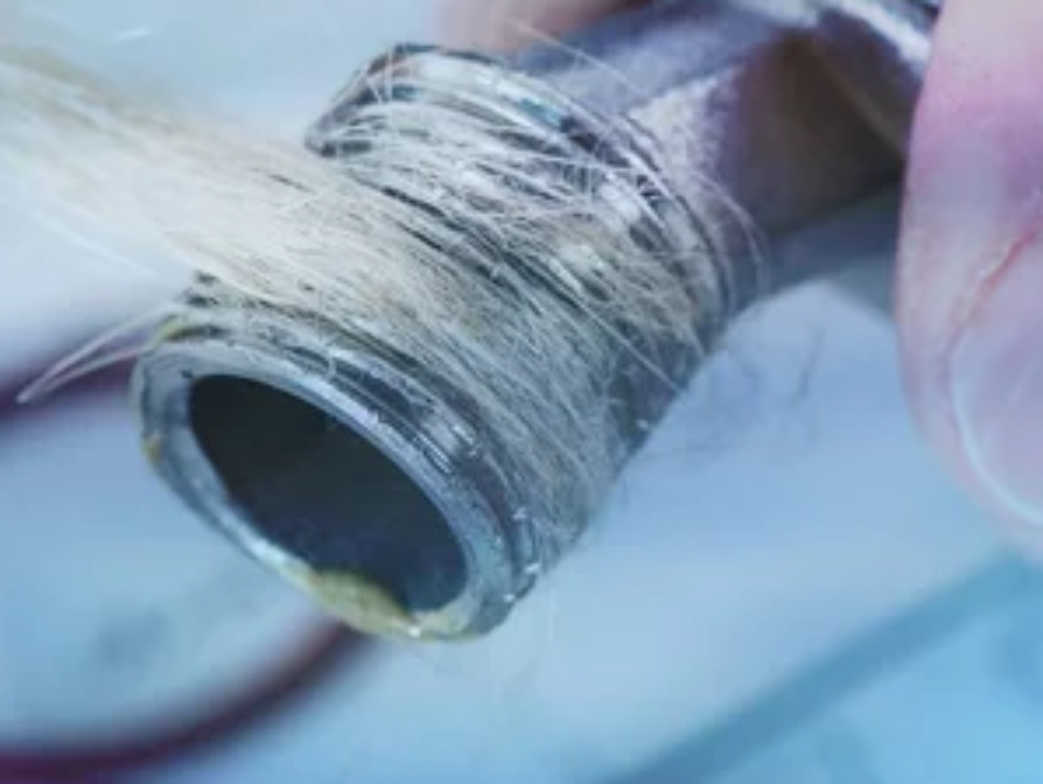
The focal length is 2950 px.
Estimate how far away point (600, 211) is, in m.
0.127
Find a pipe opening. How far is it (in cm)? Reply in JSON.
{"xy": [327, 491], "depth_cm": 13.4}
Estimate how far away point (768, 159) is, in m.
0.139
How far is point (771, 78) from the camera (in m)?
0.139
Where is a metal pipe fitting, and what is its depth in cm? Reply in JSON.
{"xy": [673, 148], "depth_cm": 13.3}
